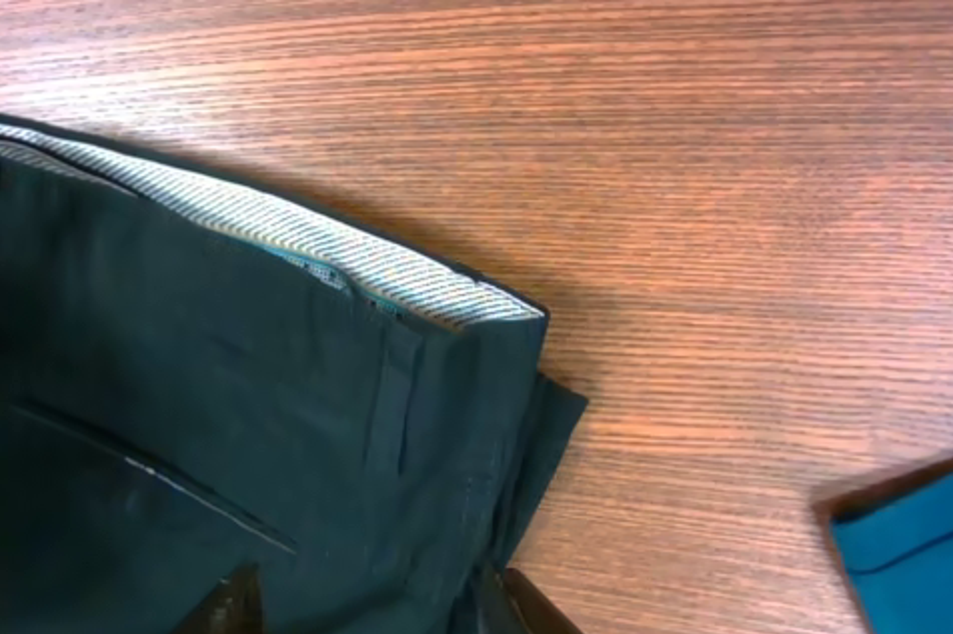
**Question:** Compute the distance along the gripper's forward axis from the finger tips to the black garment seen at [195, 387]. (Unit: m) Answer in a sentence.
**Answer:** The gripper's remaining advance to be level with the black garment seen at [195, 387] is 0.166 m.

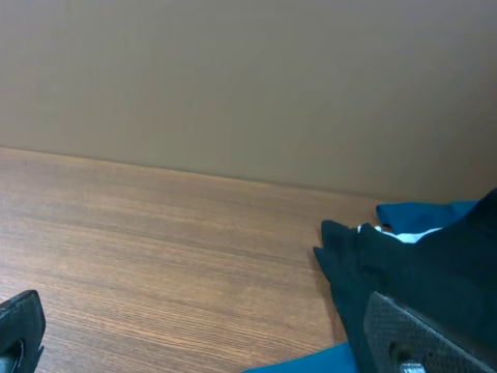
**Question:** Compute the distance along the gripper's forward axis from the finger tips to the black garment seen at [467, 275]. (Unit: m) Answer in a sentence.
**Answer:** The gripper's remaining advance to be level with the black garment seen at [467, 275] is 0.220 m.

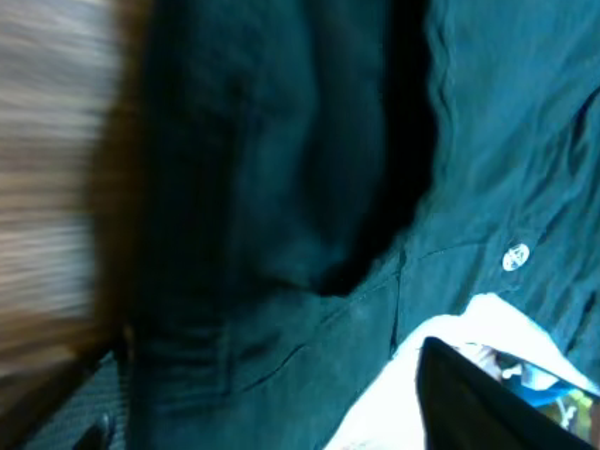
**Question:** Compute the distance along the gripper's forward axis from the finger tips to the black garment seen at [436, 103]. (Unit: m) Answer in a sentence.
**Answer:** The gripper's remaining advance to be level with the black garment seen at [436, 103] is 0.069 m.

